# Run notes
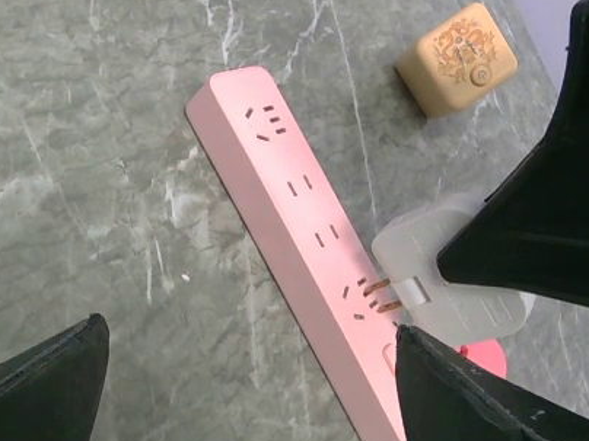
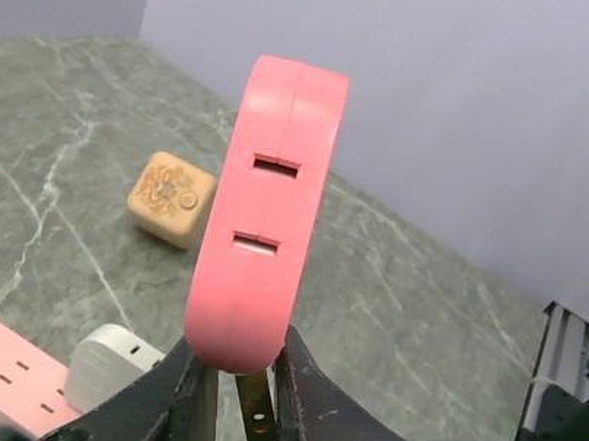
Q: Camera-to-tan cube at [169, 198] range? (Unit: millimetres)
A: 444
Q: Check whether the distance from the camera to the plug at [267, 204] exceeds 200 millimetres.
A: No.
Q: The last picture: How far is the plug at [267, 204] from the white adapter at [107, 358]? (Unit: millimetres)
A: 207
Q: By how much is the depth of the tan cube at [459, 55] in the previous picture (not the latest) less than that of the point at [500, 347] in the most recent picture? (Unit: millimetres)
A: 181
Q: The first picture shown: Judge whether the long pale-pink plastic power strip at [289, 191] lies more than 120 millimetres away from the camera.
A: Yes.
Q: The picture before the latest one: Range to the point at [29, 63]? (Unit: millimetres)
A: 241
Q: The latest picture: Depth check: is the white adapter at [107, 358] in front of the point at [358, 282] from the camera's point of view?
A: Yes.
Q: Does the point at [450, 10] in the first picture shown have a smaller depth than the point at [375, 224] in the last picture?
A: Yes.
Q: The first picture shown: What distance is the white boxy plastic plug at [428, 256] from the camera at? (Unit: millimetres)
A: 249
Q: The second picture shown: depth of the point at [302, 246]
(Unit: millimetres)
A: 88
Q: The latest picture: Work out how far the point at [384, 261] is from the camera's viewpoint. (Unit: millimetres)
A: 624
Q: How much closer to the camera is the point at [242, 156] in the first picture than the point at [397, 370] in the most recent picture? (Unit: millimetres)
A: 208
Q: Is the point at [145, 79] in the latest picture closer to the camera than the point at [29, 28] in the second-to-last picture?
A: No.
